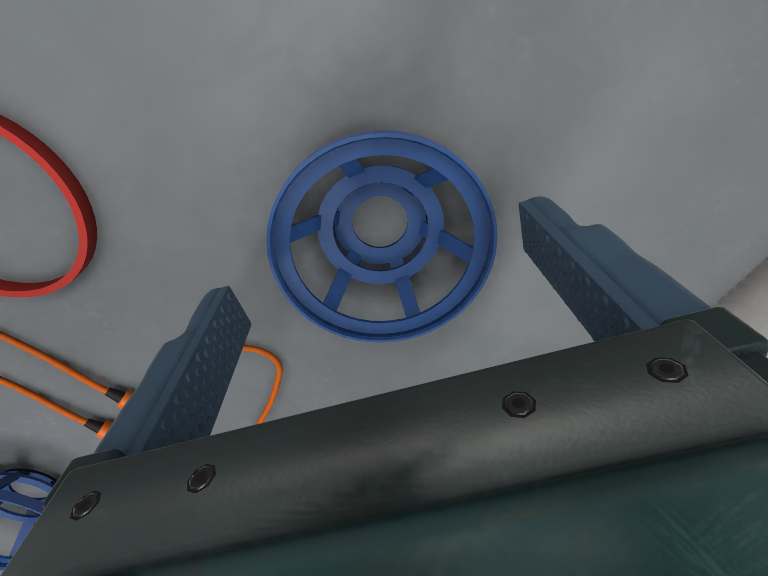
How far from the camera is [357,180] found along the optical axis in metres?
0.194

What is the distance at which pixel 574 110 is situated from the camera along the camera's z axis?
0.630 feet

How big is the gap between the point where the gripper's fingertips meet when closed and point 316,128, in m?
0.084

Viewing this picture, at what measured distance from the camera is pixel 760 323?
0.247 metres

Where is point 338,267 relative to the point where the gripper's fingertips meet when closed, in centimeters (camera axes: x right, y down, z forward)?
(-2.2, -0.3, 6.6)

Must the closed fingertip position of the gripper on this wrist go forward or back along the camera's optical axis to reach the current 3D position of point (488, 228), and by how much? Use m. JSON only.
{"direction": "forward", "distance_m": 0.033}

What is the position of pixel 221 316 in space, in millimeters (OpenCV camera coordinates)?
(-58, 10, 141)

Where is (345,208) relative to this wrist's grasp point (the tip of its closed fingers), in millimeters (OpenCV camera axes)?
(-17, -34, 58)

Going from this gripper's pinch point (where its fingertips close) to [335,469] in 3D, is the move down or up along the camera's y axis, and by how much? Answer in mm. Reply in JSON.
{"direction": "down", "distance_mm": 34}

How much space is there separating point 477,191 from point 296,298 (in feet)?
0.329

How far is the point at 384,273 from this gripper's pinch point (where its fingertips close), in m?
0.070

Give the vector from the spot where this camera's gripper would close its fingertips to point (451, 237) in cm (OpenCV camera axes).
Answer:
(3.8, -1.8, 5.2)

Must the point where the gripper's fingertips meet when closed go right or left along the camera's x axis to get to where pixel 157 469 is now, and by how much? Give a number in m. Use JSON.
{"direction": "left", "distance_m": 0.035}

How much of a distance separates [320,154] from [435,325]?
4.04 inches

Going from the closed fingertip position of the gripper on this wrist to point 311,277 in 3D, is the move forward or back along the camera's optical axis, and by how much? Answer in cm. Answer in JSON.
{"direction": "forward", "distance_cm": 8.1}

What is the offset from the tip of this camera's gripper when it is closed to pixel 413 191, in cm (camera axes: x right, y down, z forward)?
(1.8, -4.0, 4.6)

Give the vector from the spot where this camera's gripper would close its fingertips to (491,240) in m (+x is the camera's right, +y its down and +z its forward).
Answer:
(0.053, -0.014, 0.033)

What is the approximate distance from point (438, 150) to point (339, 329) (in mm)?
102

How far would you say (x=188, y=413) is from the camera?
0.110 metres

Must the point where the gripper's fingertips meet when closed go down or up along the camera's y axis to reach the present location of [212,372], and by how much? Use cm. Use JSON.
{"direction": "down", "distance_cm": 3.5}
